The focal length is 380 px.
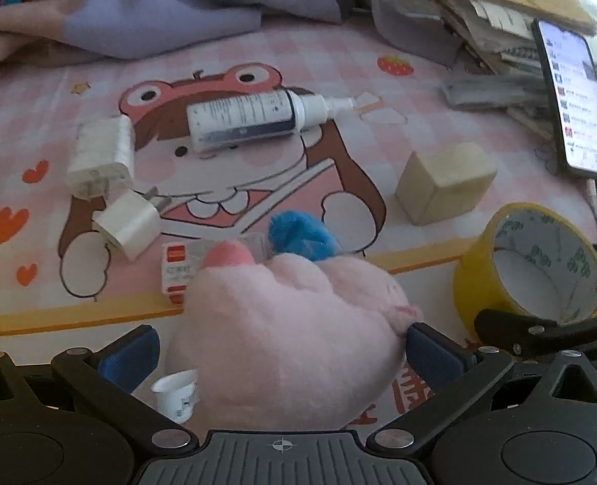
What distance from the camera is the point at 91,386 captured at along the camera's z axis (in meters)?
0.073

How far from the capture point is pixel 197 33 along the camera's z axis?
32.0 cm

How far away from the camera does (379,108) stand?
293 millimetres

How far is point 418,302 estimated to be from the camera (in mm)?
201

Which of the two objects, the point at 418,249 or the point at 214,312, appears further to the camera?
the point at 418,249

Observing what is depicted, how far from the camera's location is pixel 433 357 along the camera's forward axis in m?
0.113

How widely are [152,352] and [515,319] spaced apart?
0.151 metres

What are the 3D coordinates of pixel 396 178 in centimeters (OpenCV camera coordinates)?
(6.7, -4.3, 25.0)

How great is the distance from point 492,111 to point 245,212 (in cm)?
25.2

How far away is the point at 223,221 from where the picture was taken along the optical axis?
221mm

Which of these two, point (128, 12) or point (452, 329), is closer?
point (452, 329)

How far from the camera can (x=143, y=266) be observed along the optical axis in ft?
0.658

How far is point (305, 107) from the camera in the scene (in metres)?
0.247

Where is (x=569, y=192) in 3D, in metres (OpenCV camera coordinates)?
(0.230, -0.041, 0.261)

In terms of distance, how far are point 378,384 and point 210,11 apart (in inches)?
14.04

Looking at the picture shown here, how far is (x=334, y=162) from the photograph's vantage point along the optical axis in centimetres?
25.4

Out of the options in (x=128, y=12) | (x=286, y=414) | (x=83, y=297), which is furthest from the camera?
(x=128, y=12)

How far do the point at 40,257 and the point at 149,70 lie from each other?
8.01 inches

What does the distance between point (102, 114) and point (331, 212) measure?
0.672 ft

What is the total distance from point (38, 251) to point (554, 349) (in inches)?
10.88

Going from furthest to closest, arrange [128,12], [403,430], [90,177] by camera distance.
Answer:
[128,12] → [90,177] → [403,430]

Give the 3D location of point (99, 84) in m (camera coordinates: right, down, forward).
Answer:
(-0.183, -0.146, 0.295)

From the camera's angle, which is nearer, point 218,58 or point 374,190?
point 374,190
